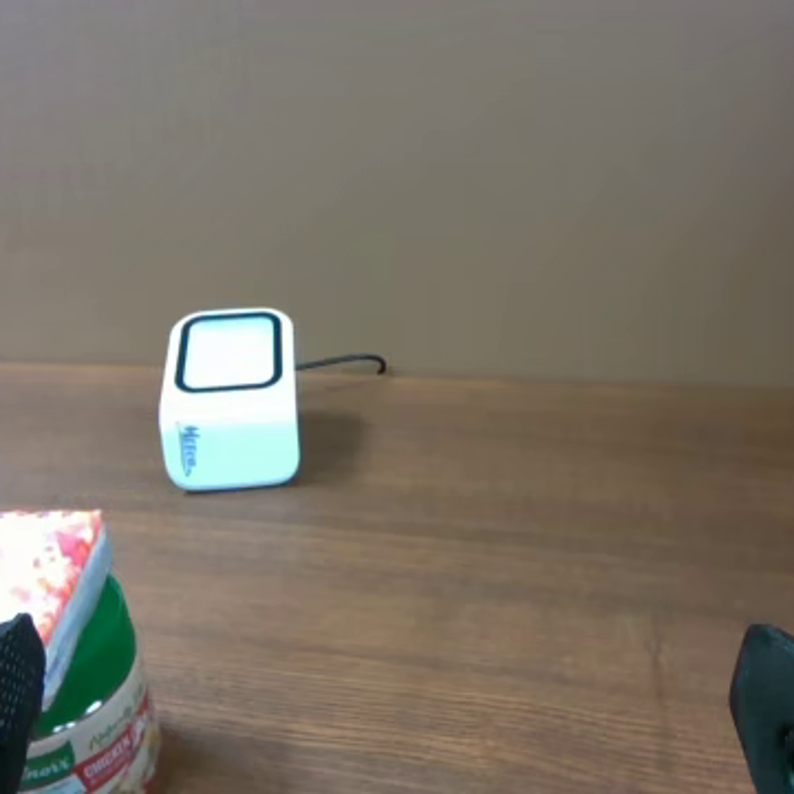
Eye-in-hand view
Input: Sweeping right in the camera image, does the gripper travel away from or toward the green lid seen at (102,660)?
Output: Away from.
Input: If this image were spun half a turn, would the gripper appear left of the green lid seen at (102,660)?
Output: Yes.
